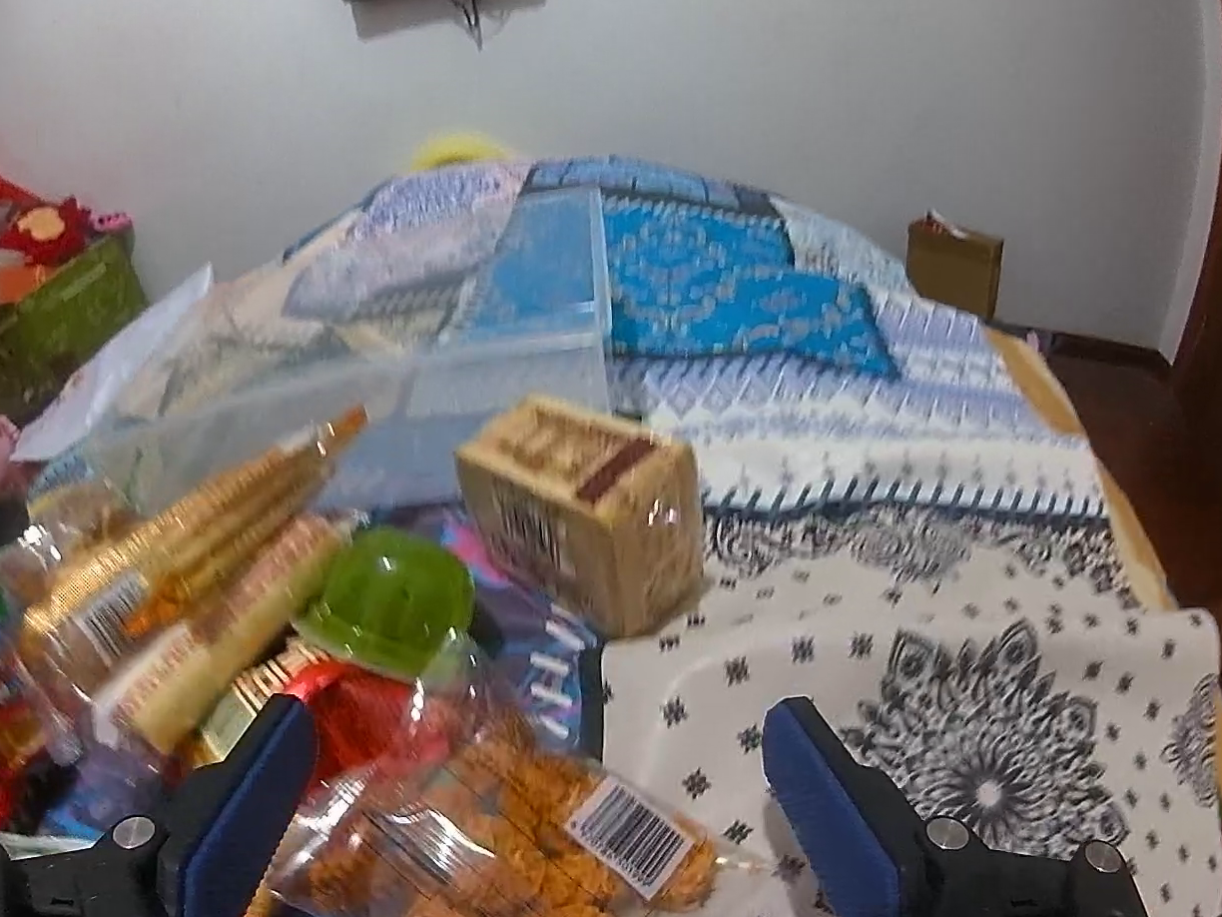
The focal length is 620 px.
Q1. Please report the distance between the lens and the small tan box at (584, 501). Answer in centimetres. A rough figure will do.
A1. 16 cm

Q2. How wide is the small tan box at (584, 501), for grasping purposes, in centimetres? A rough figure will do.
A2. 8 cm

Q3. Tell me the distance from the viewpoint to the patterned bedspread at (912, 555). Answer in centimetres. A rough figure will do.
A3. 18 cm

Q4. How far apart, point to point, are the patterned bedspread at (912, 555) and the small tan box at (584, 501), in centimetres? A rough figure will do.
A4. 12 cm

